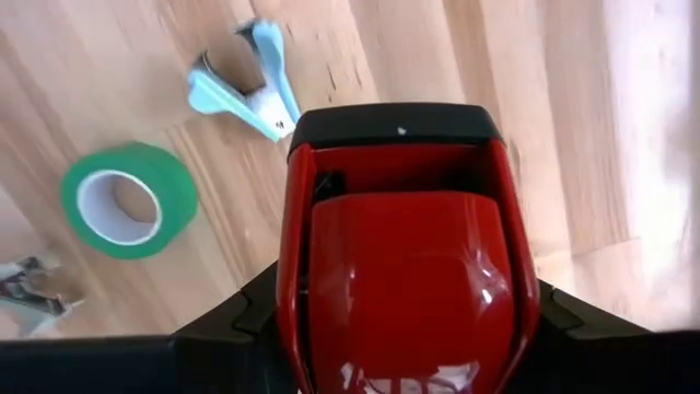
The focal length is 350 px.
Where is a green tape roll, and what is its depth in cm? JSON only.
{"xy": [127, 239], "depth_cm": 20.2}
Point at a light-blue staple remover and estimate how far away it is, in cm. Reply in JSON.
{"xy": [268, 108], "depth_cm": 18.4}
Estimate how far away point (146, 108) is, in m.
0.20
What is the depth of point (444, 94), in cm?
19.7
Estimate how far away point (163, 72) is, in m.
0.19
